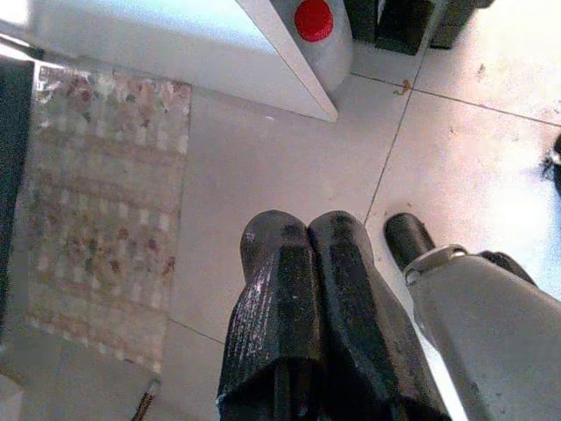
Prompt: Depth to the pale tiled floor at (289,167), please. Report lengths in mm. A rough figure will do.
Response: 651

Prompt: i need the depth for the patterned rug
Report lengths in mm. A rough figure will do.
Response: 777

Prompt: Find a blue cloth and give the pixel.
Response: no blue cloth visible

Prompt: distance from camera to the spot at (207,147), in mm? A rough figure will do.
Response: 693

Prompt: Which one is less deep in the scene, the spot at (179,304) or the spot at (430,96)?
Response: spot at (430,96)

